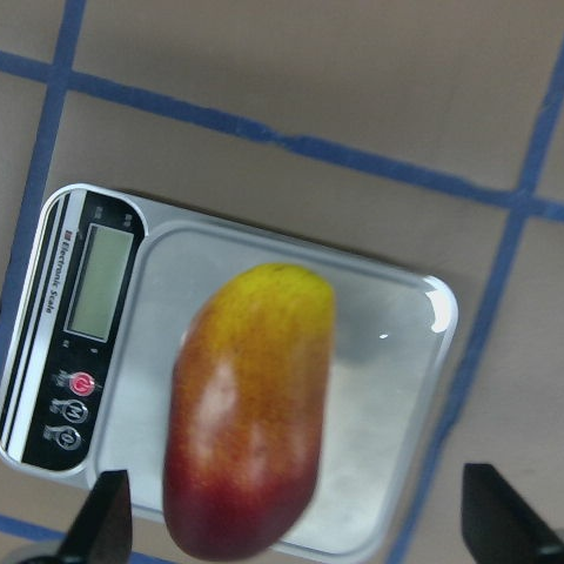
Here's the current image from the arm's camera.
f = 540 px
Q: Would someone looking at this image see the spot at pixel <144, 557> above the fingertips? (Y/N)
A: N.
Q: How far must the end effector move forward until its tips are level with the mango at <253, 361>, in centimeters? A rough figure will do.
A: 4 cm in the pointing direction.
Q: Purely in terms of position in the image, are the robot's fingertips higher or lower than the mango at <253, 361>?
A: In the image, the robot's fingertips appear lower than the mango at <253, 361>.
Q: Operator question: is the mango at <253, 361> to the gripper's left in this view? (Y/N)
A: Y.
